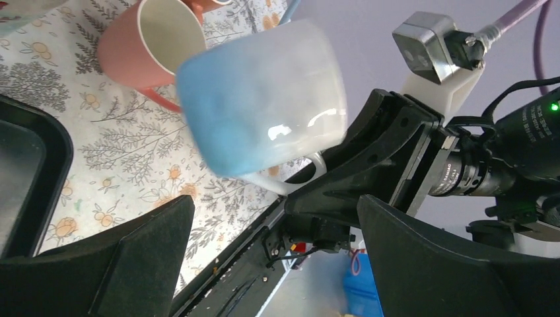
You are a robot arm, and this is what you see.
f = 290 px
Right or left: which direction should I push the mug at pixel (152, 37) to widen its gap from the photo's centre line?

left

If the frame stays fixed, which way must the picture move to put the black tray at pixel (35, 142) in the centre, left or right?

right

